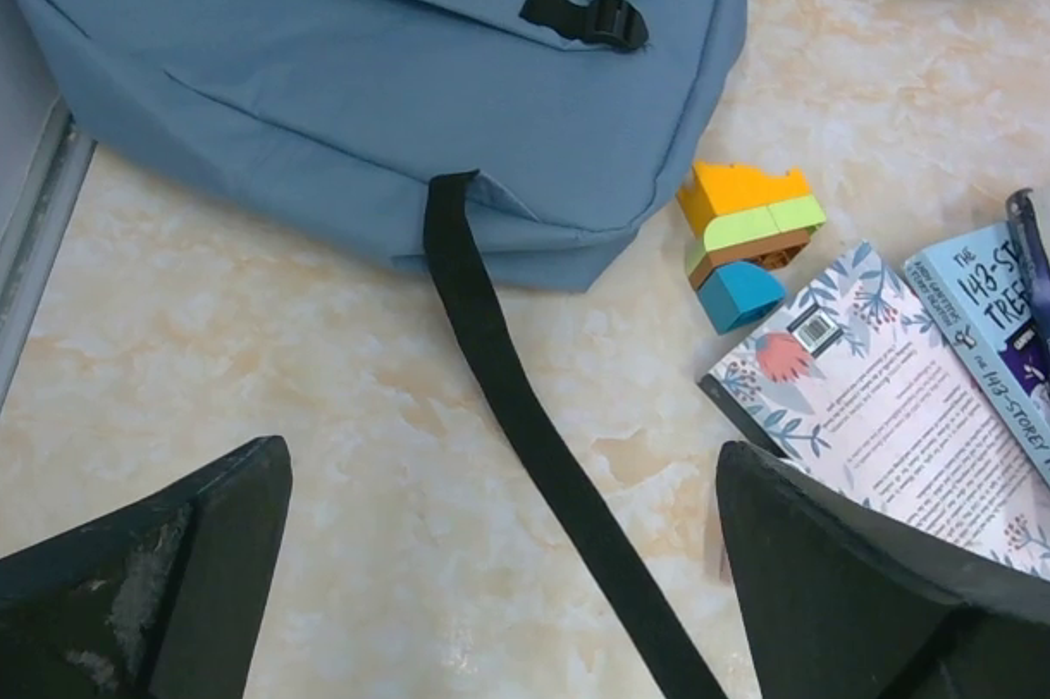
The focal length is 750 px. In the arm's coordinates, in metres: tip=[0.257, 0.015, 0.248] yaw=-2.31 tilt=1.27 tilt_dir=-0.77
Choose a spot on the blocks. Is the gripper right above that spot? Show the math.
Blocks: at (749, 235)
Going straight down, the gripper lands at: (449, 588)
Offset right in the picture ≈ 0.162 m
Offset up in the picture ≈ 0.189 m
Picture right, in the arm's axes = (cos(yaw), sin(yaw)) = (cos(-2.31), sin(-2.31)) = (-0.674, -0.739)
Picture up, in the arm's axes = (-sin(yaw), cos(yaw)) = (0.739, -0.674)
Move = offset right × picture right + offset up × picture up = 0.162 × (-0.674, -0.739) + 0.189 × (0.739, -0.674) = (0.030, -0.247) m
Target = tip + move = (0.257, 0.015) + (0.030, -0.247) = (0.287, -0.232) m
Distance to move = √(0.030² + (-0.247)²) = 0.249 m
Lined up (within 0.02 m)? 0.249 ≥ 0.02, so no
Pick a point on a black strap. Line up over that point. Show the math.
Black strap: at (549, 469)
Going straight down, the gripper lands at: (449, 588)
Offset right in the picture ≈ 0.049 m
Offset up in the picture ≈ 0.060 m
Picture right, in the arm's axes = (cos(yaw), sin(yaw)) = (cos(-2.31), sin(-2.31)) = (-0.674, -0.739)
Picture up, in the arm's axes = (-sin(yaw), cos(yaw)) = (0.739, -0.674)
Move = offset right × picture right + offset up × picture up = 0.049 × (-0.674, -0.739) + 0.060 × (0.739, -0.674) = (0.011, -0.077) m
Target = tip + move = (0.257, 0.015) + (0.011, -0.077) = (0.268, -0.062) m
Distance to move = √(0.011² + (-0.077)²) = 0.078 m
Lined up already (within 0.02 m)? 0.078 ≥ 0.02, so no
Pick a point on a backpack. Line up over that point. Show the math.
Backpack: at (358, 74)
Going straight down, the gripper lands at: (449, 588)
Offset right in the picture ≈ -0.058 m
Offset up in the picture ≈ 0.254 m
Picture right, in the arm's axes = (cos(yaw), sin(yaw)) = (cos(-2.31), sin(-2.31)) = (-0.674, -0.739)
Picture up, in the arm's axes = (-sin(yaw), cos(yaw)) = (0.739, -0.674)
Move = offset right × picture right + offset up × picture up = -0.058 × (-0.674, -0.739) + 0.254 × (0.739, -0.674) = (0.227, -0.128) m
Target = tip + move = (0.257, 0.015) + (0.227, -0.128) = (0.484, -0.113) m
Distance to move = √(0.227² + (-0.128)²) = 0.261 m
Lined up already (within 0.02 m)? 0.261 ≥ 0.02, so no
